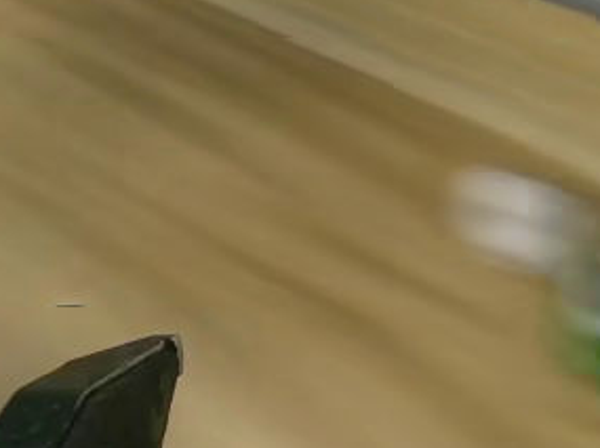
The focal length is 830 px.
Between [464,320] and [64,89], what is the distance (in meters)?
0.211

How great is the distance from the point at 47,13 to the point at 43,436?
352 mm

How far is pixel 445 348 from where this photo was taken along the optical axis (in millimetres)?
258

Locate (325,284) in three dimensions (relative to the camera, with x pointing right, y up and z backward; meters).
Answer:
(0.009, -0.022, -0.284)

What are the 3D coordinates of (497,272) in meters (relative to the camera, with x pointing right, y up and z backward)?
(0.063, -0.016, -0.257)

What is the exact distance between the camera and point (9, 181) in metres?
0.369

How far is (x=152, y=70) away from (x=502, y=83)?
0.490ft

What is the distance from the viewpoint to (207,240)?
0.313m

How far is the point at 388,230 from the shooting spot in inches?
11.01

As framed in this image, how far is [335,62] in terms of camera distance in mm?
312

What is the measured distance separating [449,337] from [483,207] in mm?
44

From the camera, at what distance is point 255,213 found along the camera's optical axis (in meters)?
0.307

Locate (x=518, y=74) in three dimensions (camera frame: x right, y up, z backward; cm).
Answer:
(7.5, 5.0, -27.7)

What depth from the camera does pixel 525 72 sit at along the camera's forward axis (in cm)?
27.6

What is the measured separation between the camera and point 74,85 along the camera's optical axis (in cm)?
37.0

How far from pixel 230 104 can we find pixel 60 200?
0.276 ft

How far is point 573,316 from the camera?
0.792 ft
